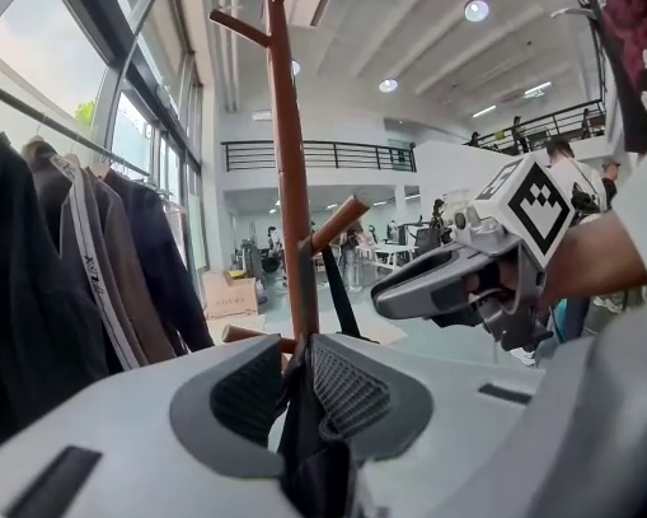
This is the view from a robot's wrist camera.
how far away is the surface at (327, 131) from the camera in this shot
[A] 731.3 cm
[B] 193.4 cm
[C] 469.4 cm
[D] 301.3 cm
[C] 469.4 cm
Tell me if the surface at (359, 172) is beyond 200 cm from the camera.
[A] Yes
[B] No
[A] Yes
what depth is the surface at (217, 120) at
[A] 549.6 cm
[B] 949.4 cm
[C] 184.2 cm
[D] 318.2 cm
[D] 318.2 cm
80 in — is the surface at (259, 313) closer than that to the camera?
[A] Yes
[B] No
[B] No
